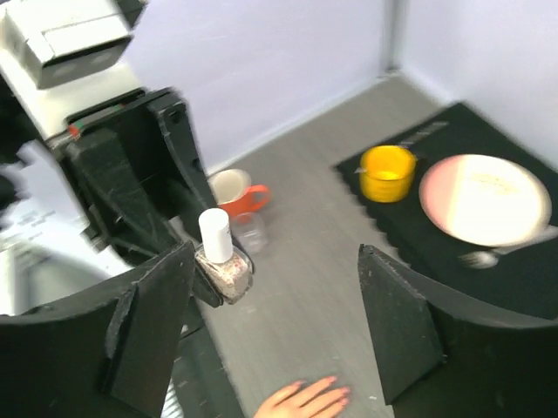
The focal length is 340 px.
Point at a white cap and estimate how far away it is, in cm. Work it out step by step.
Pixel: (214, 219)
Edge pixels: (201, 237), (230, 233)
Span in pixels = √((230 - 201)² + (237 - 233)²) = 29 px
True span ≈ 1.6 cm
Distance = focal length · true span / span in pixels = 340 · 1.6 / 29 = 18.8 cm
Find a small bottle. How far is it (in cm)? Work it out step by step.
Pixel: (225, 265)
Edge pixels: (200, 266), (237, 248)
Span in pixels = √((237 - 200)² + (266 - 248)²) = 41 px
True span ≈ 2.4 cm
Distance = focal length · true span / span in pixels = 340 · 2.4 / 41 = 19.9 cm
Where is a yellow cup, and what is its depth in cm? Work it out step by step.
Pixel: (386, 165)
Edge pixels: (387, 145), (387, 202)
Span in pixels = 202 - 145 = 57 px
True span ≈ 11.2 cm
Distance = focal length · true span / span in pixels = 340 · 11.2 / 57 = 66.8 cm
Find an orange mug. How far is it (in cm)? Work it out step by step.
Pixel: (235, 193)
Edge pixels: (231, 169), (249, 212)
Span in pixels = √((249 - 231)² + (212 - 169)²) = 47 px
True span ≈ 9.5 cm
Distance = focal length · true span / span in pixels = 340 · 9.5 / 47 = 68.7 cm
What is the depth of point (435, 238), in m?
0.636
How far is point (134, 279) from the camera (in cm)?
9.6
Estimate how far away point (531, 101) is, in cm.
64.7
